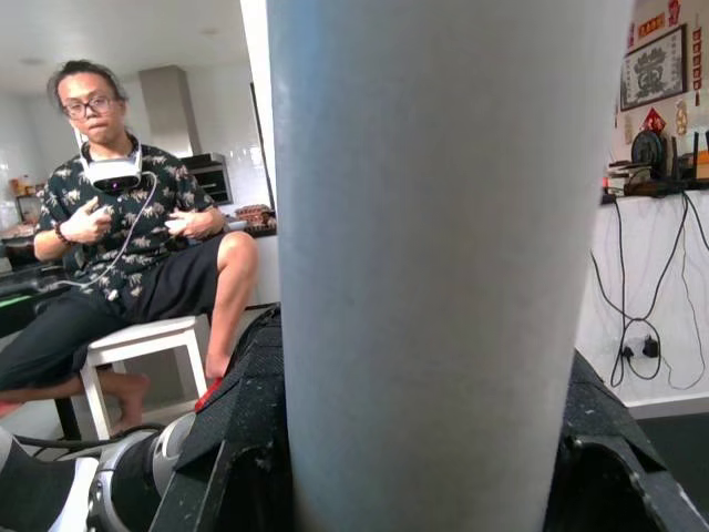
**Question:** please estimate depth for the leg at [432, 267]
I need it in centimeters.
**Answer:** 5.0

**Question:** Camera-to-surface at [111, 481] range? I need it in centimeters.
**Answer:** 27.2

**Question:** The surface at [618, 442]: more than 8 centimeters from the lens or not? Reply YES or NO.
**Answer:** NO

**Question:** Quick one: depth of the surface at [523, 256]? I need it in centimeters.
**Answer:** 5.1

**Question:** Need the camera-distance difference: the surface at [53, 493] minus the surface at [510, 325]. I need it in centimeters.
**Answer:** 24.6

**Question:** I'd like the distance from the camera to the surface at [276, 405]. I need it in centimeters.
**Answer:** 6.5

**Question:** Does the surface at [481, 212] fall at a range of less than 3.2 centimeters from the camera? Reply YES or NO.
**Answer:** NO

**Question:** Straight-line distance, the leg at [432, 267] to the surface at [276, 405]? I need it in centimeters.
**Answer:** 3.2

